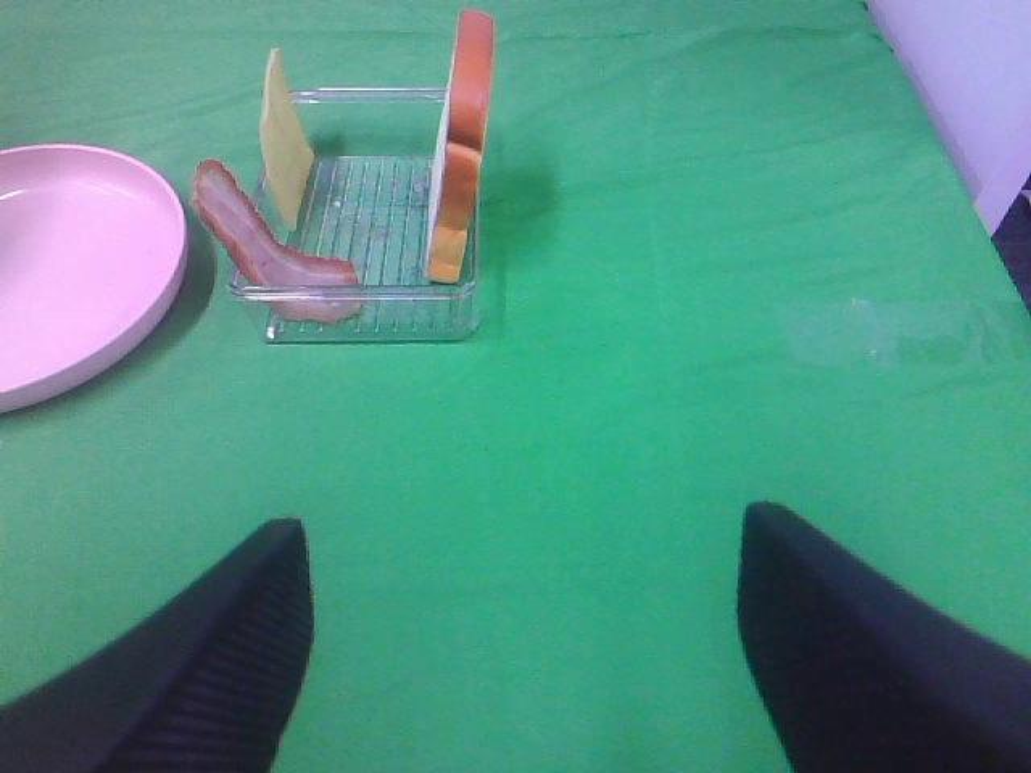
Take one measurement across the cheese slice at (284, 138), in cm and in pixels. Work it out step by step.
Actual size ≈ 9.9 cm
Edge pixels: (270, 51), (297, 213)
Size in the image = √((297 − 270)² + (213 − 51)²) = 164 px
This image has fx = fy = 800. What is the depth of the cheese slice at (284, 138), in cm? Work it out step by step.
Distance from the camera = focal length × actual size / size in the image = 800 × 9.9 / 164 = 48.3 cm
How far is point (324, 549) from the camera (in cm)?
38.2
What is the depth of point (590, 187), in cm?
55.4
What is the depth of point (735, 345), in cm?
46.4
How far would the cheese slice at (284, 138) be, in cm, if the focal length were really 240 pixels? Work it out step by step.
Distance from the camera = focal length × actual size / size in the image = 240 × 9.9 / 164 = 14.5 cm
